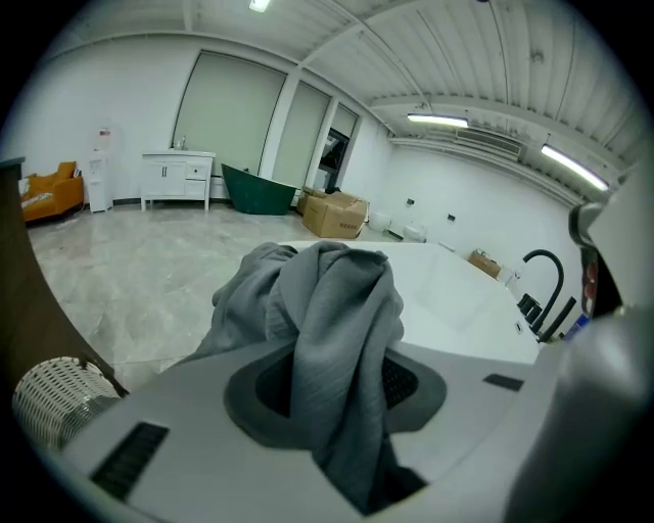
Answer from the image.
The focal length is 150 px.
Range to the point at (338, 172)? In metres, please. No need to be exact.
3.47 metres.

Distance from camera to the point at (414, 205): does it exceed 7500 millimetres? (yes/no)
No.

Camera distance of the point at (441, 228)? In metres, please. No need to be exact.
3.12 metres.

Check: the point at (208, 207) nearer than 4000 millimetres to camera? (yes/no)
Yes.

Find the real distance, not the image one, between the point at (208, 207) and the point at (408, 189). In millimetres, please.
4354 millimetres.

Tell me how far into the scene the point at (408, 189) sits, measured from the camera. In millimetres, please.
3617 millimetres.

